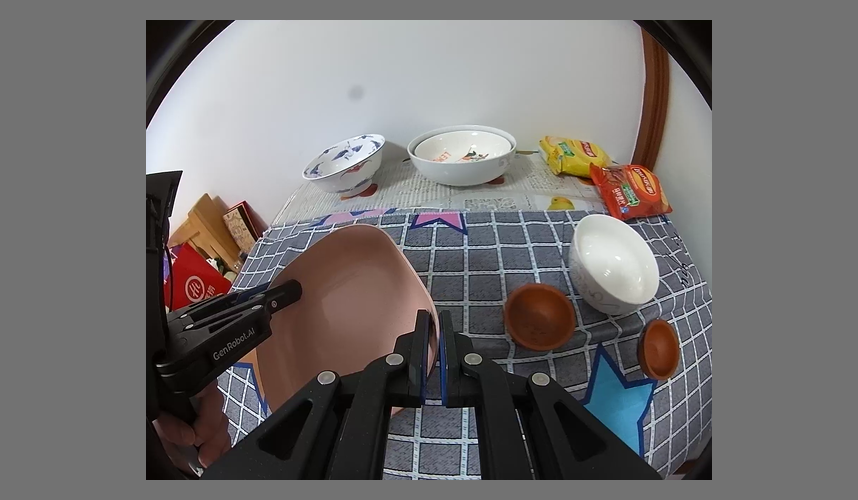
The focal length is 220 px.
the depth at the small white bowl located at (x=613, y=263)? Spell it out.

Twenty centimetres

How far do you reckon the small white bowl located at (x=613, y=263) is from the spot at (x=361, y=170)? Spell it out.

Forty-one centimetres

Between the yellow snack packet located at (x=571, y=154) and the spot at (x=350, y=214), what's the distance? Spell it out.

Forty-two centimetres

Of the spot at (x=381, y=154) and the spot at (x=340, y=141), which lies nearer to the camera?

The spot at (x=381, y=154)

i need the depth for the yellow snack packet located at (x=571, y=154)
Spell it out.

Thirty-two centimetres

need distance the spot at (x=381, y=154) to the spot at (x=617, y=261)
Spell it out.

Forty-two centimetres

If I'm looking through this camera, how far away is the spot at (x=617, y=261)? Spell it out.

Twenty centimetres

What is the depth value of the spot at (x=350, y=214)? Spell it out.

Thirty-five centimetres

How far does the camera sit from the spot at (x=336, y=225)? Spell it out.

Thirty-three centimetres

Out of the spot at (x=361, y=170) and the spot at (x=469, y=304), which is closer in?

The spot at (x=469, y=304)

